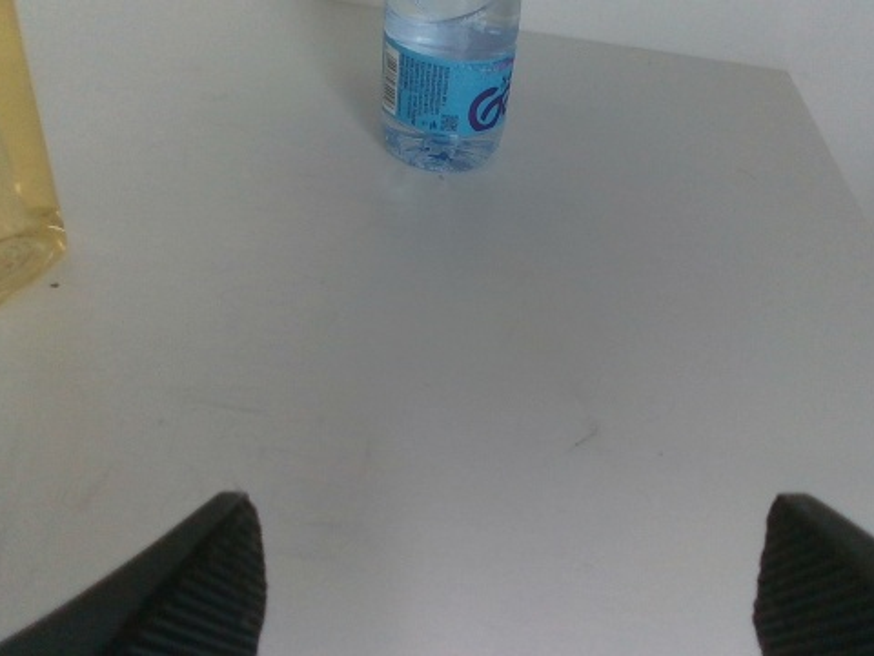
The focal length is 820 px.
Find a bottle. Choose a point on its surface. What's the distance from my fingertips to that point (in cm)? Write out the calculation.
Where the fingertips would meet: at (512, 554), depth ≈ 11.9 cm
Bottle: at (450, 37), depth ≈ 37.6 cm
Forward = object depth − fingertip depth = 37.6 − 11.9 = 25.7 cm
Right of the fingertips ≈ -1.2 cm
Down from the fingertips ≈ -16.7 cm
Distance = √(forward² + right² + down²) = √(25.7² + (-1.2)² + (-16.7)²) = 30.7 cm
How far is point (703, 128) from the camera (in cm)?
52.0
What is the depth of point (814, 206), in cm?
45.9
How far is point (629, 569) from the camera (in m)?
0.257
